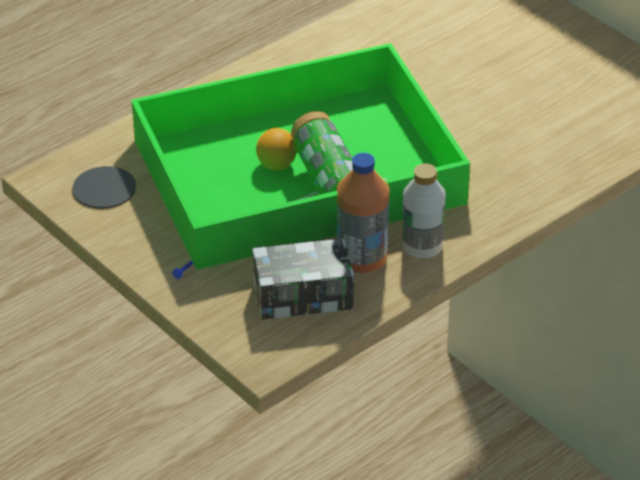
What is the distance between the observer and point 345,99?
3171mm

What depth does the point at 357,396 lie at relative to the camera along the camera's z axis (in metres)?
4.027

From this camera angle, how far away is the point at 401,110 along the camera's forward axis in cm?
315.1

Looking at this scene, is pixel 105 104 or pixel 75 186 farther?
pixel 105 104

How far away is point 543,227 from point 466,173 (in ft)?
0.429

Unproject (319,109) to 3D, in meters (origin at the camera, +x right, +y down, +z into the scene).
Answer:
(-0.001, -0.193, 3.153)

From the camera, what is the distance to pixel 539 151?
121.35 inches

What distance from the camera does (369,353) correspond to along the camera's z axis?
161.98 inches

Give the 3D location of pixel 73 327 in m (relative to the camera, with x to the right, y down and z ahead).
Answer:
(-0.482, 0.171, 4.171)

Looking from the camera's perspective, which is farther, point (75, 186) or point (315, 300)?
point (75, 186)

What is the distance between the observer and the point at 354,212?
2.818m

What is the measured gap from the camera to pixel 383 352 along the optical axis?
13.505ft

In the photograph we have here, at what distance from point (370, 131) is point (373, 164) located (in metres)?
0.322

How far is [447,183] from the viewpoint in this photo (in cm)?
295.4

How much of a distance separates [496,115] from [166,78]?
1.748 m

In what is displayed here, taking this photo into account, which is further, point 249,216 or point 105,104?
point 105,104

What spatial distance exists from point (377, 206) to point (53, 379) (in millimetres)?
1411
